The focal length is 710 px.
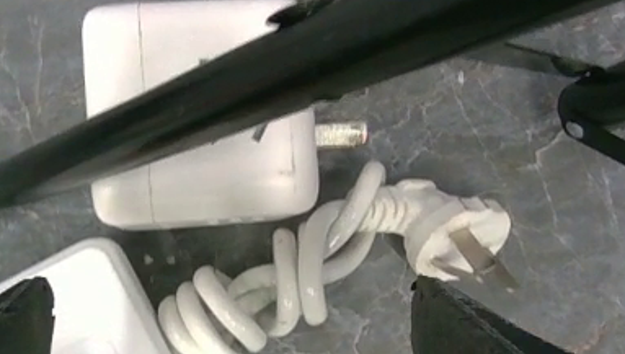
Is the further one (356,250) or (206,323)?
(356,250)

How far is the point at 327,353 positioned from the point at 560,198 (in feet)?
0.32

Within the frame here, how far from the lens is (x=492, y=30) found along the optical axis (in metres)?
0.08

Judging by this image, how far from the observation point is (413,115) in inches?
9.66

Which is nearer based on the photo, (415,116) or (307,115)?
(307,115)

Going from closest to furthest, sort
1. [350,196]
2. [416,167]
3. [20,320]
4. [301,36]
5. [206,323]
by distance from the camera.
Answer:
[301,36], [20,320], [206,323], [350,196], [416,167]

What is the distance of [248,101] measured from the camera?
96 millimetres

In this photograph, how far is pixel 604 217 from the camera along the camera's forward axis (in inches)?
9.98

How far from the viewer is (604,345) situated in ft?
0.81

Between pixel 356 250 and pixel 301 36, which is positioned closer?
pixel 301 36

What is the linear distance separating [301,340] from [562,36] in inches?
5.47

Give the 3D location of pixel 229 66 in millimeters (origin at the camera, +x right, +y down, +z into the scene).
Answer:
(-12, -15, 98)

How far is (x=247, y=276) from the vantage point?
209 mm

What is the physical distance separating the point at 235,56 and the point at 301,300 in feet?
0.39

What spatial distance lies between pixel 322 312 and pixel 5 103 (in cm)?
12.2

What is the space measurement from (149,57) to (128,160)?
5.9 cm

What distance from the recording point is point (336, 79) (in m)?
0.09

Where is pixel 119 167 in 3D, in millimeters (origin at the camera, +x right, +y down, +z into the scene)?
(-35, -2, 125)

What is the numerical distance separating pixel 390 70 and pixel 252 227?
152mm

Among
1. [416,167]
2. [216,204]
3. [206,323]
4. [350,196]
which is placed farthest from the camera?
[416,167]

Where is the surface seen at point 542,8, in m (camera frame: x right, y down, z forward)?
(0.022, -0.016, 0.073)

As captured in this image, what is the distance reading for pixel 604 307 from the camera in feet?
0.82

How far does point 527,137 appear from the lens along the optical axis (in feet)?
0.83
